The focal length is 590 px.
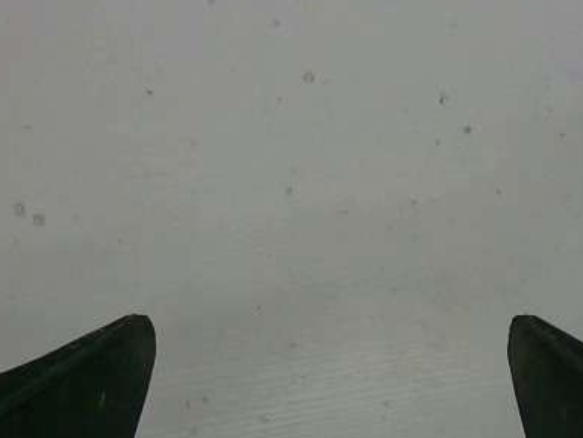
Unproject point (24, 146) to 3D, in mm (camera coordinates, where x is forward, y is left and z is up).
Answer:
(342, 144, 39)

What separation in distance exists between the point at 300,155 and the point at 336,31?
0.337 ft

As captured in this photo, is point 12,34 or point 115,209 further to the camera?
point 12,34

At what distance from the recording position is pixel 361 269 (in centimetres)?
33.4

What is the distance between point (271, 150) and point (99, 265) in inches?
4.62

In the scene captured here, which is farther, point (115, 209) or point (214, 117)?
point (214, 117)

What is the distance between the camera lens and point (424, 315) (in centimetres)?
32.6

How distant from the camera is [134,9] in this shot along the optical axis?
0.392 metres

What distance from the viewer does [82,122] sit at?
13.90 inches

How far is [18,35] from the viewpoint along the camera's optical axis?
0.373m

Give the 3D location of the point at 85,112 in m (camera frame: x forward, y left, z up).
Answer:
(0.356, 0.116, 0.060)

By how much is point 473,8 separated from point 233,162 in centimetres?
22.3

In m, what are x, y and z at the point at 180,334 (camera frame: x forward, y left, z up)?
(0.307, 0.056, -0.059)

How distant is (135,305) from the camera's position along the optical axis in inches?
12.24

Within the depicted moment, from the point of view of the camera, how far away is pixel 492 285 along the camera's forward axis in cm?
34.0

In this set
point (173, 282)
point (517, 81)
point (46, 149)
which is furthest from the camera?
point (517, 81)

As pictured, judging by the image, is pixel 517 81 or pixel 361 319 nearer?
pixel 361 319

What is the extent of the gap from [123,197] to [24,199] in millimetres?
49

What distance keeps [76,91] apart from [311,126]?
0.137 m

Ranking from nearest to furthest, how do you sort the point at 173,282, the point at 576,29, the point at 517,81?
the point at 173,282 → the point at 517,81 → the point at 576,29

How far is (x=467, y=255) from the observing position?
0.346 m

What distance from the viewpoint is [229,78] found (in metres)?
0.378

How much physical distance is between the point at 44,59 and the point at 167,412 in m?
0.219
